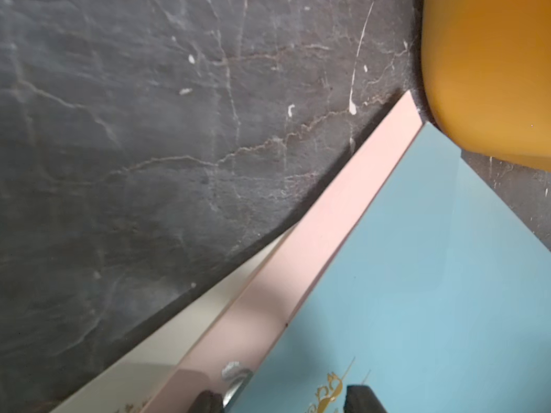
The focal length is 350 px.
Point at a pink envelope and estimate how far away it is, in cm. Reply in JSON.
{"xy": [244, 333], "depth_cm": 10.0}
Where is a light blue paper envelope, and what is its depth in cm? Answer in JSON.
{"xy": [443, 304], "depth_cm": 15.0}
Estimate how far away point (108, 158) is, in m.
0.078
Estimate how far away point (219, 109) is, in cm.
9.3
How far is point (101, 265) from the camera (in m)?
0.079
